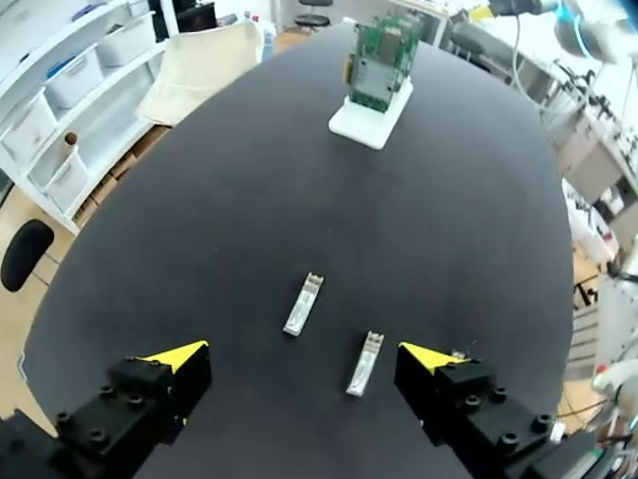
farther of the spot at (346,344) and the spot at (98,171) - The spot at (98,171)
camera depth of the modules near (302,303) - 21.8 centimetres
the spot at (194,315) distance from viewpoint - 20.6 centimetres
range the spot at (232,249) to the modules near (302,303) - 8.6 centimetres
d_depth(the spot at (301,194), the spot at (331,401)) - 9.4 centimetres
